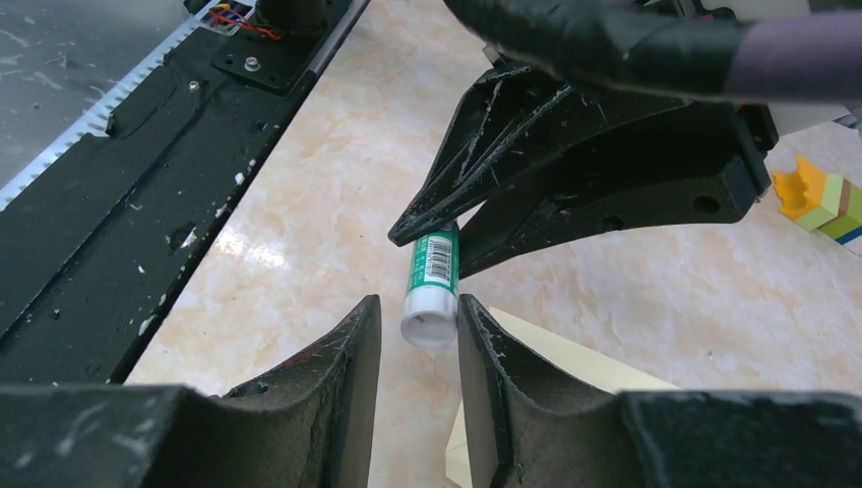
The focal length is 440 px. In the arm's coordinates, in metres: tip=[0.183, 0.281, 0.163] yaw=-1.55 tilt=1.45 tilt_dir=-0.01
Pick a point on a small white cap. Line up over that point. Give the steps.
Small white cap: at (429, 330)
Spot straight below the gripper: (419, 307)
Offset right in the image ≈ 0.005 m
Offset up in the image ≈ -0.005 m
Image right, in the arm's axes = (cos(yaw), sin(yaw)) = (cos(-1.55), sin(-1.55)) = (0.021, -1.000)
Image up, in the arm's axes = (-sin(yaw), cos(yaw)) = (1.000, 0.021)
Move = offset right × image right + offset up × image up = 0.005 × (0.021, -1.000) + (-0.005) × (1.000, 0.021) = (-0.005, -0.005) m
Target = tip + move = (0.183, 0.281) + (-0.005, -0.005) = (0.178, 0.276) m
Length of the move = √((-0.005)² + (-0.005)²) = 0.007 m
Lined up before moving (within 0.02 m)? 0.007 < 0.02, so yes
